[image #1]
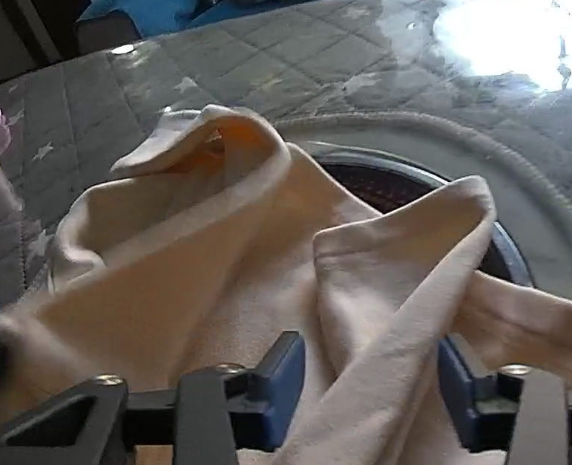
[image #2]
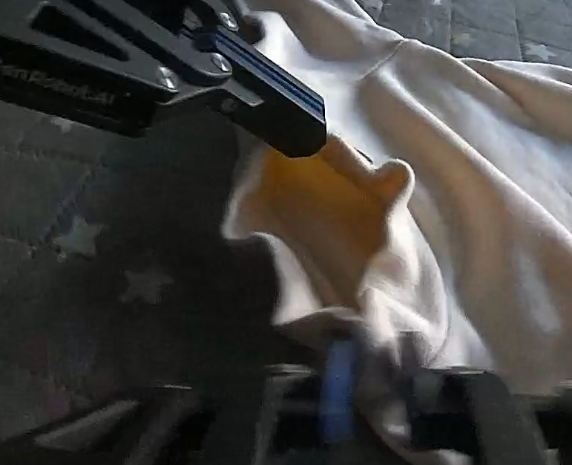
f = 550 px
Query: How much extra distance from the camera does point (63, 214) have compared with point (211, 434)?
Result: by 0.166 m
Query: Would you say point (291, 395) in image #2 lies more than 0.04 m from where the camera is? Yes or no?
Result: Yes.
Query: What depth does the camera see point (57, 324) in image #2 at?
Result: The depth is 0.202 m.
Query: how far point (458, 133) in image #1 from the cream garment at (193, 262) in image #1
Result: Just about 0.157 m.
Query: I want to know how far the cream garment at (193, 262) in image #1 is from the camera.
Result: 0.212 m.
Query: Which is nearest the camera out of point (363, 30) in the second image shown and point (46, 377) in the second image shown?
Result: Looks like point (46, 377) in the second image shown.
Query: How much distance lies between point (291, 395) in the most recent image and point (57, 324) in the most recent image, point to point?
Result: About 0.142 m.
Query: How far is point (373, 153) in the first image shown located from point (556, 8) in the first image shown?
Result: It's about 0.192 m.
